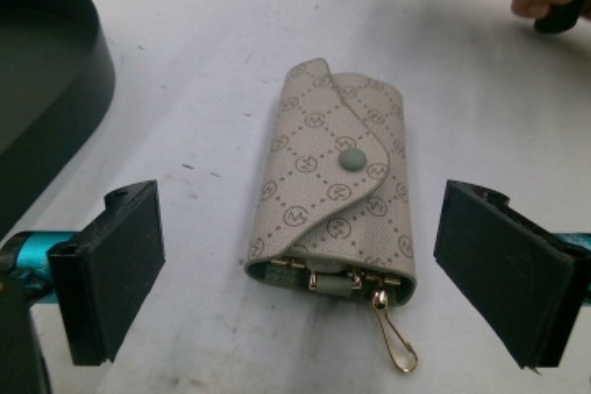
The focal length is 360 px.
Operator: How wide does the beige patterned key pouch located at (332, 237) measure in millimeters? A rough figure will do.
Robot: Maybe 58 millimeters.
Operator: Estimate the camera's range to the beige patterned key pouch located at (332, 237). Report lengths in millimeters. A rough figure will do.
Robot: 123 millimeters or so.
